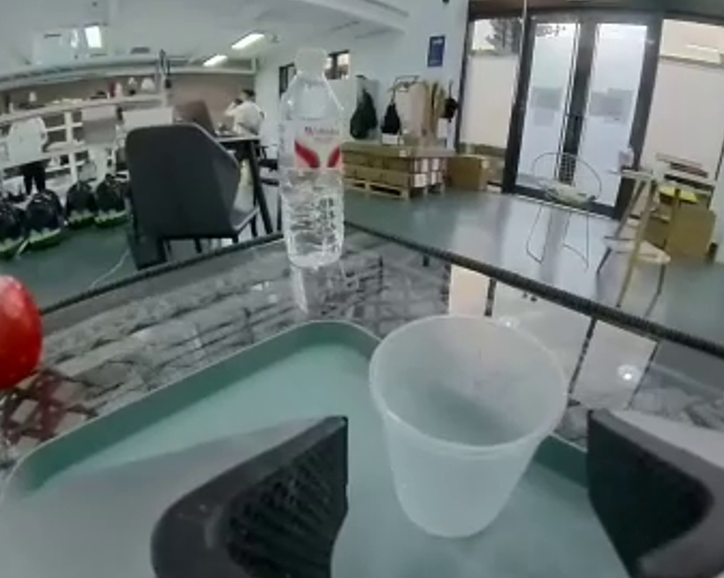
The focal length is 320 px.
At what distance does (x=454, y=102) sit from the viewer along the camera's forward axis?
141.80 inches

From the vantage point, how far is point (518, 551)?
111 mm

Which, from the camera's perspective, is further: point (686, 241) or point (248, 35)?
point (248, 35)

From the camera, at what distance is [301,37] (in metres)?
4.71

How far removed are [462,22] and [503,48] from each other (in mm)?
635

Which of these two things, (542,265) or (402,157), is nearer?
(542,265)

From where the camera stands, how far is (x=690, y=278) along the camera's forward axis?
1645 mm

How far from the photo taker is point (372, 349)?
230 mm

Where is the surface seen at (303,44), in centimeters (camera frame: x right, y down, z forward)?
(-126.0, -418.7, 499.7)

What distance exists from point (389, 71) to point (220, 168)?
436.8 centimetres

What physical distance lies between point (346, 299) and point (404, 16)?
209.43 inches

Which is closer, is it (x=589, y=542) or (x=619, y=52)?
(x=589, y=542)

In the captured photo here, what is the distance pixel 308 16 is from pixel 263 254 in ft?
16.60

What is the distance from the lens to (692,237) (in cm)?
193.7

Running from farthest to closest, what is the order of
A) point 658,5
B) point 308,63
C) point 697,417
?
point 658,5 > point 308,63 > point 697,417

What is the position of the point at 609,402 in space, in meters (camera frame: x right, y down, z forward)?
(0.163, 0.084, 0.176)

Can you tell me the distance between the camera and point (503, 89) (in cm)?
342.9

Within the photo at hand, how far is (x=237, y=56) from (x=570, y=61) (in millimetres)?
5416

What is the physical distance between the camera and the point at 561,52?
8.925 feet

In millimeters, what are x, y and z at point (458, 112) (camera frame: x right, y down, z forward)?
(1225, -2457, 3983)

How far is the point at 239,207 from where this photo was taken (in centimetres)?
129.2

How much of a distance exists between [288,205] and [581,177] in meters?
3.96

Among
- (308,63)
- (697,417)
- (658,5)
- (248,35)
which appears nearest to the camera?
(697,417)
